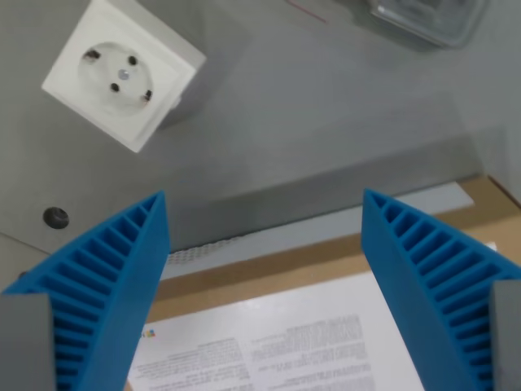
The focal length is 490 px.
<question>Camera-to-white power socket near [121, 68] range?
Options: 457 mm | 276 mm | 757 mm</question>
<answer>276 mm</answer>
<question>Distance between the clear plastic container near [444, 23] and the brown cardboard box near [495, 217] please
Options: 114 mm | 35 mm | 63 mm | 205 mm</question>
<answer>114 mm</answer>
